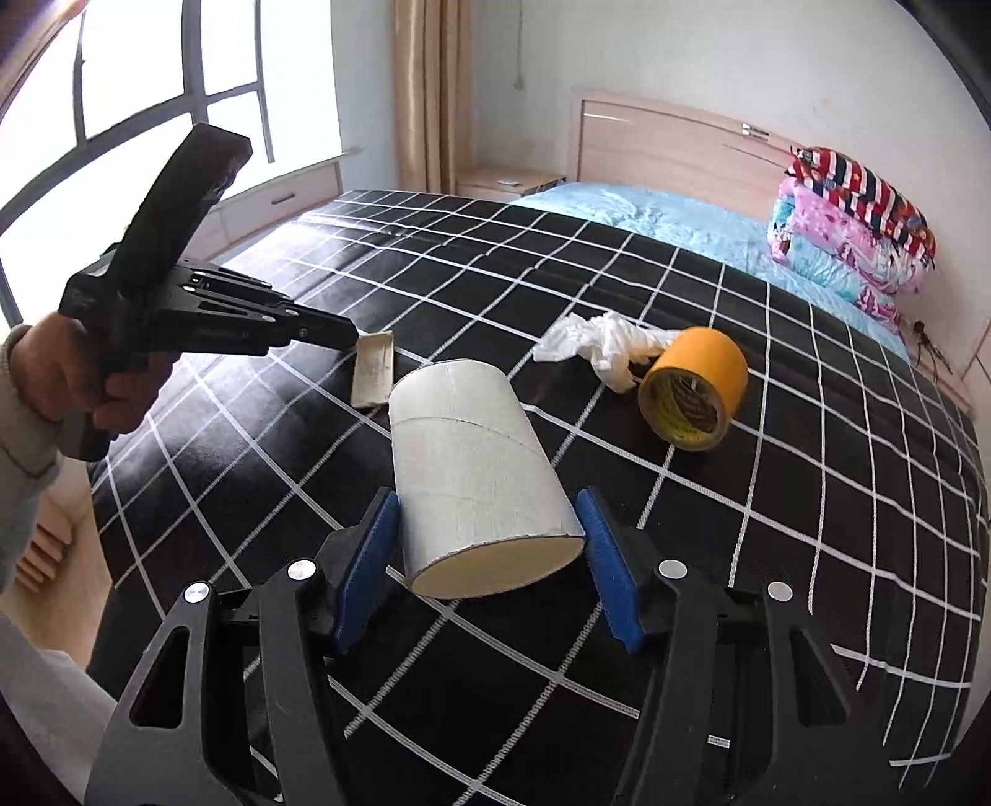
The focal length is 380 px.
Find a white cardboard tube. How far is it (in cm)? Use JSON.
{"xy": [490, 521], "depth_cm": 10.2}
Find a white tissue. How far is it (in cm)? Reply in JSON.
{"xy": [607, 340], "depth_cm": 18.9}
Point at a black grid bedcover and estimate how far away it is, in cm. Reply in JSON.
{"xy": [222, 451], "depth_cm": 18.0}
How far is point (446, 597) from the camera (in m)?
0.119
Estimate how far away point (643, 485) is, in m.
0.162
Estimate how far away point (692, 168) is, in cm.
131.8
